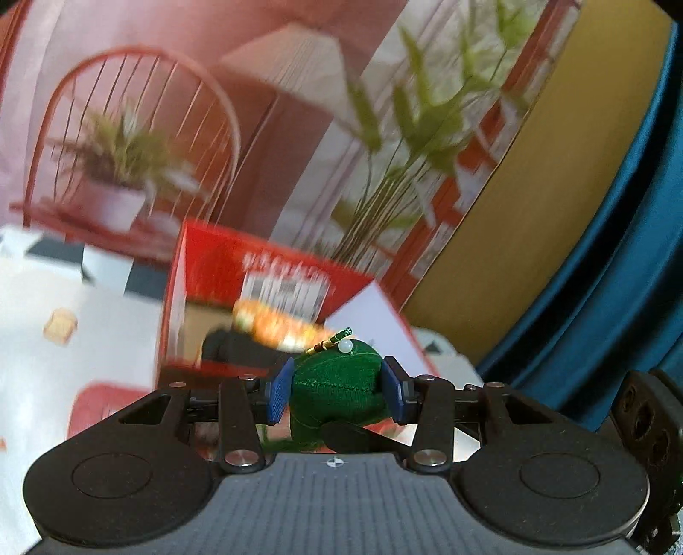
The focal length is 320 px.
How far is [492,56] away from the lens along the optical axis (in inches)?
18.47

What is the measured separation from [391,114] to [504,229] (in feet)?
1.313

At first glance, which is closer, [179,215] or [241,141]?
[241,141]

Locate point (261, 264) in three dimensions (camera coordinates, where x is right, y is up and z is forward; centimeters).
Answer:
(-10.2, 3.5, 42.9)

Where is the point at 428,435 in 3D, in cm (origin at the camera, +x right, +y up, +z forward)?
(2.2, -3.5, 6.8)

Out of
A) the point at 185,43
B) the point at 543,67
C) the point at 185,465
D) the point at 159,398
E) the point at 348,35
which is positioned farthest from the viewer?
the point at 543,67

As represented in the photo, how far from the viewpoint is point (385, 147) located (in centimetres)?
55.9

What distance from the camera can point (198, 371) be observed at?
0.207 meters

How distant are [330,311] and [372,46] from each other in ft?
1.540

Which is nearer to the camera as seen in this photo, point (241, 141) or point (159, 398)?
point (159, 398)

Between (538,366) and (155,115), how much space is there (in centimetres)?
95.3

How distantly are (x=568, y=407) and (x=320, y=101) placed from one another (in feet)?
2.544

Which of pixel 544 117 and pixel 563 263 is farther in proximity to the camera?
pixel 563 263

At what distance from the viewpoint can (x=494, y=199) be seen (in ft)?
2.212

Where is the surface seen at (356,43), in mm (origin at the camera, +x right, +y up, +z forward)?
(36, 418, 421)

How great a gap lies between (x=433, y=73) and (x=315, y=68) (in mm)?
227

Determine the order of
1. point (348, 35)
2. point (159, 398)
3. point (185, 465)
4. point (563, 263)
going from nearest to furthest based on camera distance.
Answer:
1. point (185, 465)
2. point (159, 398)
3. point (348, 35)
4. point (563, 263)

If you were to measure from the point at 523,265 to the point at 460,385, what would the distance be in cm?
36.1

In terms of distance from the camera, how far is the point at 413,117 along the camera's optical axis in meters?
0.531

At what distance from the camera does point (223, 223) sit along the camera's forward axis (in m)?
0.570

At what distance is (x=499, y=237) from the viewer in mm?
707

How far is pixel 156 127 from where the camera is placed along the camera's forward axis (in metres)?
0.420

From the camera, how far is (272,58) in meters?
0.408
